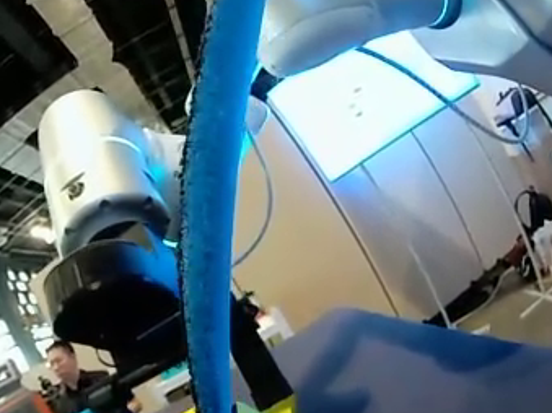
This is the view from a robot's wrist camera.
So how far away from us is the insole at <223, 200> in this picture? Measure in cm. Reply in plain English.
The depth of the insole at <223, 200> is 5.5cm.
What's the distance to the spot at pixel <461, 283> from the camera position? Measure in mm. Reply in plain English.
From the lens, the spot at pixel <461, 283> is about 2178mm away.
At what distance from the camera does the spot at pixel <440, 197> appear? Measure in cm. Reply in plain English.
The distance between the lens and the spot at pixel <440, 197> is 223.3cm.
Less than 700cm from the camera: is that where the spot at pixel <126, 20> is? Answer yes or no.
yes
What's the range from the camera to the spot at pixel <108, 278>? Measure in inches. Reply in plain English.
The distance from the camera to the spot at pixel <108, 278> is 5.9in.
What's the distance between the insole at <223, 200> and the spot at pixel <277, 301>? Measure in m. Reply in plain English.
The actual distance between the insole at <223, 200> and the spot at pixel <277, 301> is close to 2.081m.
